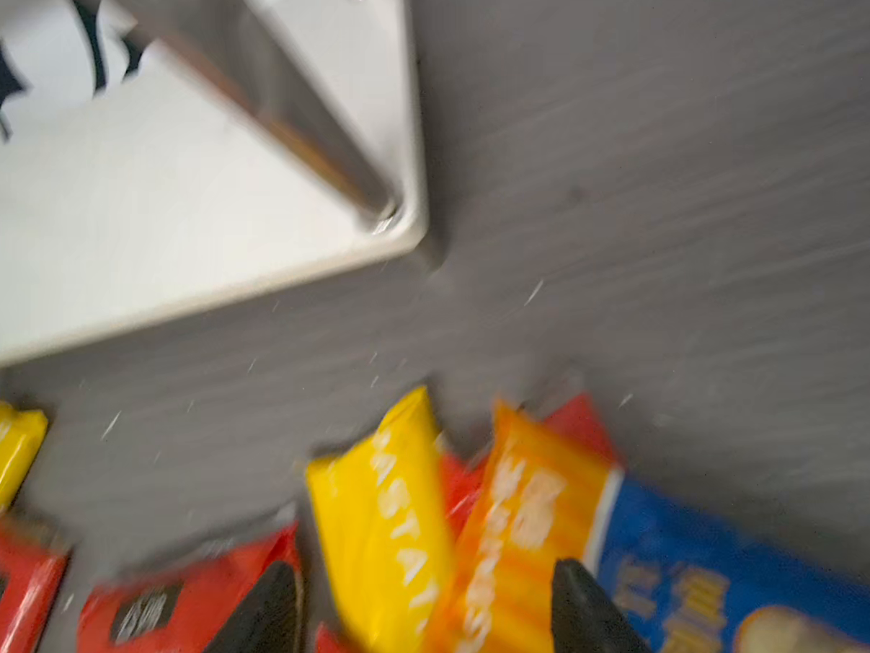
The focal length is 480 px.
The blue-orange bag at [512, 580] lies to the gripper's right.
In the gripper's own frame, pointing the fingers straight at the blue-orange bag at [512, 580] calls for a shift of 0.030 m to the right and 0.081 m down.
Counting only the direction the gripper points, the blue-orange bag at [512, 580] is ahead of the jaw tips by 0.059 m.
